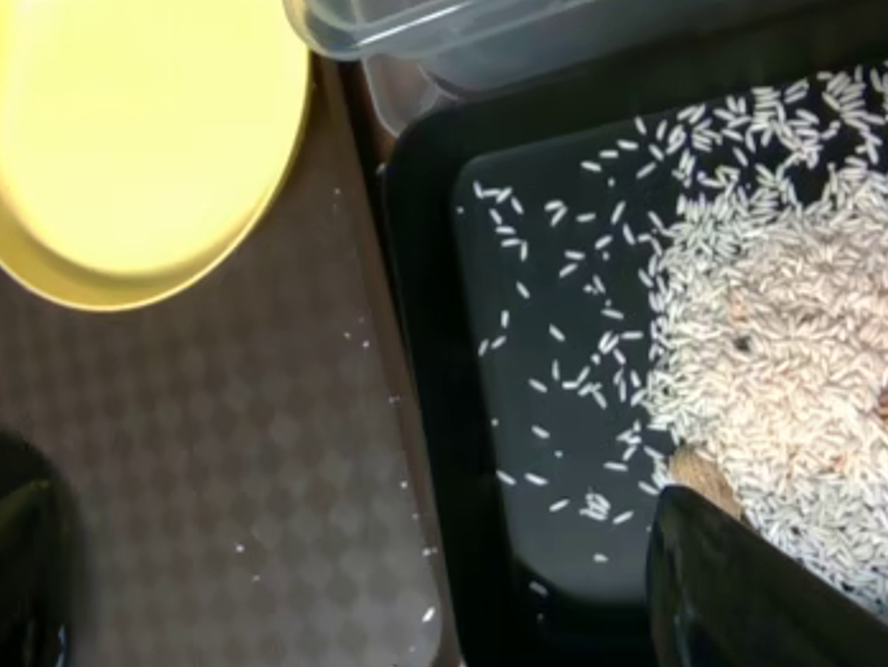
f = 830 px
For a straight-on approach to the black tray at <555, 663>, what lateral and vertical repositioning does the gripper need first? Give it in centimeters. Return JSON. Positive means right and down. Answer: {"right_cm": 7, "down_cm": 16}
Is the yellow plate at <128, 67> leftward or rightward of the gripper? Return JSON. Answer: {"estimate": "left"}
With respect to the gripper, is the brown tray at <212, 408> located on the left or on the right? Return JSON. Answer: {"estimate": "left"}
